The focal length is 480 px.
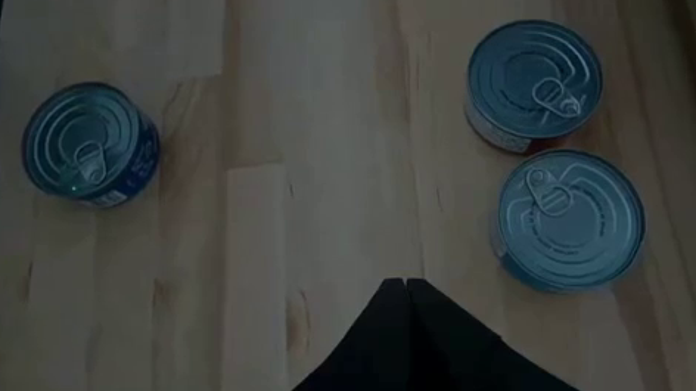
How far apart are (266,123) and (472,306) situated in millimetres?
194

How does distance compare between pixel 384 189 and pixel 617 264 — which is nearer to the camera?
pixel 617 264

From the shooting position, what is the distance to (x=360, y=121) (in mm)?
348

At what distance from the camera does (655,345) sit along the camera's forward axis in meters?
0.28

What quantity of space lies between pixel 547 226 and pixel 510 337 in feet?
0.24

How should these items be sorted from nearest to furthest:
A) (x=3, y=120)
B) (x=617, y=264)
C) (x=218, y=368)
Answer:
1. (x=617, y=264)
2. (x=218, y=368)
3. (x=3, y=120)

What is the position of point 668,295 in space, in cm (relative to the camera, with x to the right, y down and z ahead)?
(19.9, 6.2, 28.8)

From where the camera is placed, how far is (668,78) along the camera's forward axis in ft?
1.09

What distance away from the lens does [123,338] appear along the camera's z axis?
1.043ft

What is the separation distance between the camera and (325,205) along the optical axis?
1.086ft

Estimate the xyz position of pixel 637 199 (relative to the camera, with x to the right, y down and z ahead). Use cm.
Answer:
(17.1, 0.3, 27.8)

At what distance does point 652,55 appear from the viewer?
34.0 cm

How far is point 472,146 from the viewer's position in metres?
0.33

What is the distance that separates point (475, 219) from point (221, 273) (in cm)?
17.4

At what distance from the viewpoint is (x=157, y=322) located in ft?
1.04

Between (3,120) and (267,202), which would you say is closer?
(267,202)

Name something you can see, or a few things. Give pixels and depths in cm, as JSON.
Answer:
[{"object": "tins", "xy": [569, 220], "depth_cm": 27.8}]

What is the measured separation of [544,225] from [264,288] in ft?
0.59
